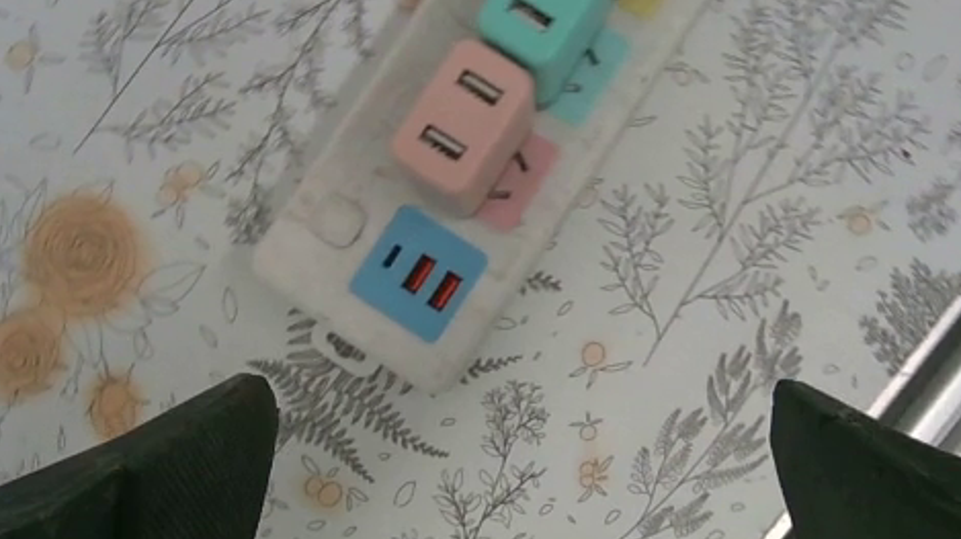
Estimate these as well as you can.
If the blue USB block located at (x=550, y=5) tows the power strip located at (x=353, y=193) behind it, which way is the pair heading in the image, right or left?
right

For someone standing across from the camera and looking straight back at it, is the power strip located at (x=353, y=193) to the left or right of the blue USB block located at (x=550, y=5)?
right

